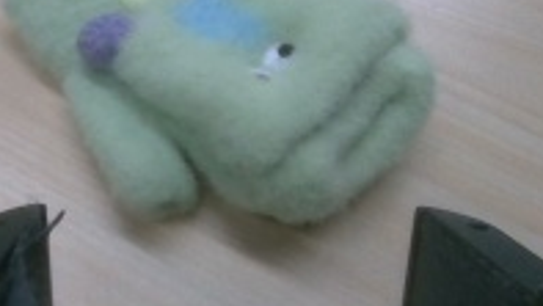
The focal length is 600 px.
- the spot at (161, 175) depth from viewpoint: 15.2cm
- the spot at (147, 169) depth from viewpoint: 15.3cm
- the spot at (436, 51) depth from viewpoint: 19.1cm
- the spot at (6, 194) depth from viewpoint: 14.9cm
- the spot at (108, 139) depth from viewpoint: 15.7cm
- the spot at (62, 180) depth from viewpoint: 15.3cm
